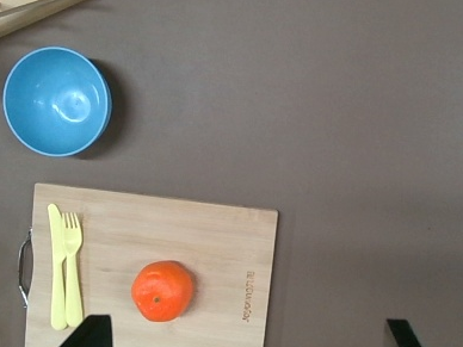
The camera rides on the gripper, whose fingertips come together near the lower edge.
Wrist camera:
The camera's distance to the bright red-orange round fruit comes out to 56.3 centimeters.
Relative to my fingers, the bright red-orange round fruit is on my left.
